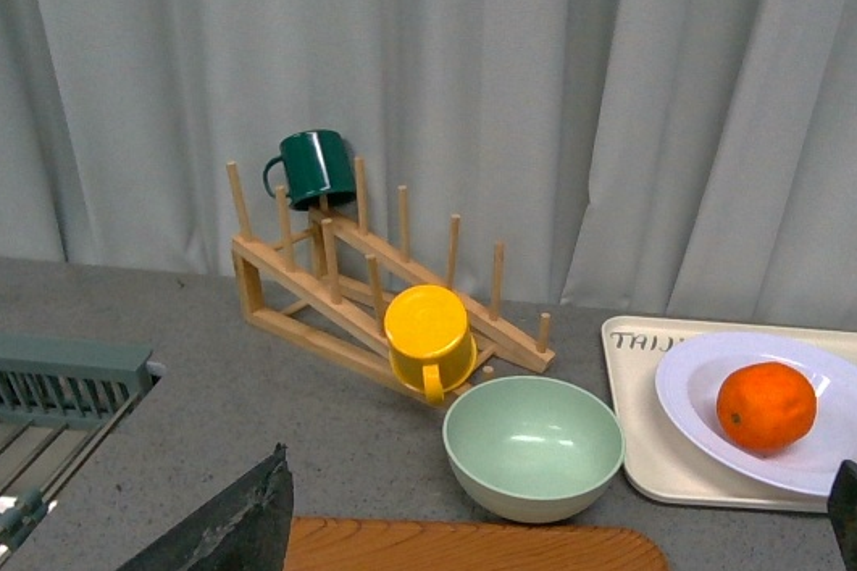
Could you figure out which of the cup rack at <333, 291> and the orange at <764, 400> is farther away?
A) the orange
B) the cup rack
B)
Can you estimate how wide the orange at <764, 400> actually is?
A) 4 centimetres
B) 16 centimetres
C) 8 centimetres
C)
